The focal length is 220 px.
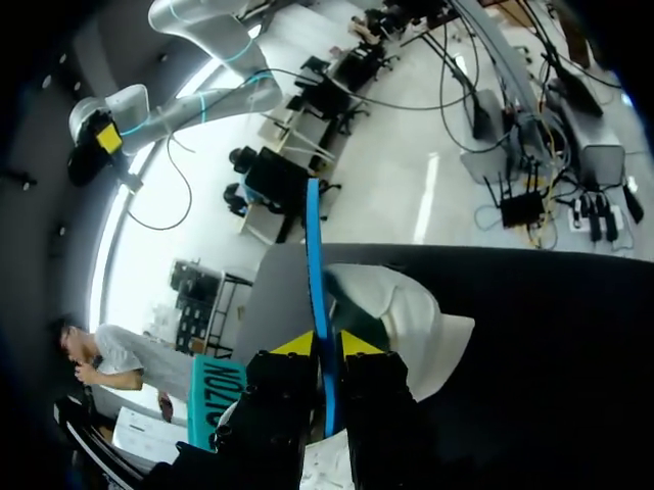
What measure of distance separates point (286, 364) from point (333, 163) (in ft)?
9.486

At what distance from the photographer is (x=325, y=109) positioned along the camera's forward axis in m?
2.410

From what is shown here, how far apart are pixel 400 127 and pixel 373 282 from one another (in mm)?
2116

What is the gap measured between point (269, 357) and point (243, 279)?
2.963 meters

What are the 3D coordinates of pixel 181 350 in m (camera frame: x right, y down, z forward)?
(-1.867, 1.278, 2.068)

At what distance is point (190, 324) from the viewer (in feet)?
7.073

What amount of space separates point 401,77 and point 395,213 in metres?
2.277

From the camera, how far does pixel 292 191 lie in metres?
2.197

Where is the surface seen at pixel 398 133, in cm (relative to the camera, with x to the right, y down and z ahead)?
(65.9, -110.3, 174.1)

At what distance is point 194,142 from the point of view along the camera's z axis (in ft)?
7.842

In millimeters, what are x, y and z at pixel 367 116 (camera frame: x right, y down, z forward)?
(521, -1767, 2430)

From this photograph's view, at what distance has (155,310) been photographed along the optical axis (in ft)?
6.985

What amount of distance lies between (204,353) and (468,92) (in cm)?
327.7

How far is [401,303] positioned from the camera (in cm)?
12.1

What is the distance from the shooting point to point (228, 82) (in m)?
2.397

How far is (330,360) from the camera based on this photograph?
0.101 m

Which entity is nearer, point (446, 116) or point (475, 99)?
point (475, 99)

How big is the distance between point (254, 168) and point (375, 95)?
2173 millimetres

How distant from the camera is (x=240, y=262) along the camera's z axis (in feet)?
9.183

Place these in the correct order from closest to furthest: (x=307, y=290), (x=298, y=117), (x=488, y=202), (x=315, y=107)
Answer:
1. (x=307, y=290)
2. (x=488, y=202)
3. (x=315, y=107)
4. (x=298, y=117)

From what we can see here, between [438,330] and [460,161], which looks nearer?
[438,330]

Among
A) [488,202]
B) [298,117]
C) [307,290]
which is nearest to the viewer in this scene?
[307,290]

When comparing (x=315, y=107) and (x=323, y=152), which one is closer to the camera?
(x=315, y=107)
